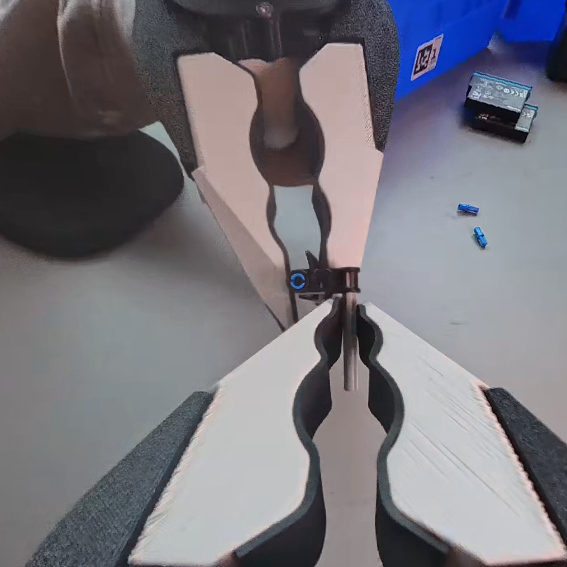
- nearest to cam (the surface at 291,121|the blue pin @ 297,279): the blue pin @ 297,279
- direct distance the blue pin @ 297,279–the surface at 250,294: 0.147 metres
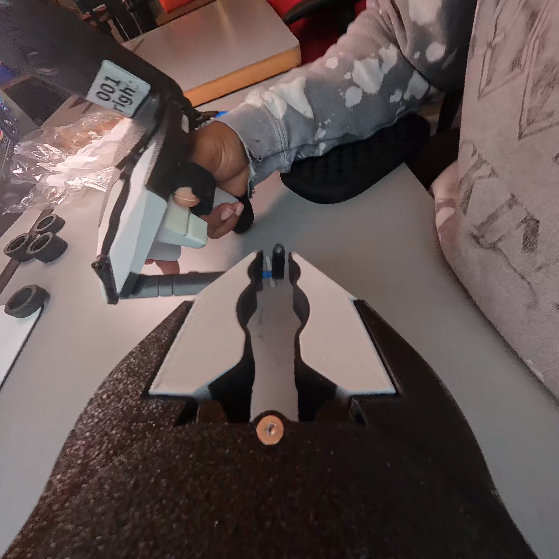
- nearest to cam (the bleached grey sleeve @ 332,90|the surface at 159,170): the surface at 159,170
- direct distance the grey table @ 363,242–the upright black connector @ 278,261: 0.123 metres
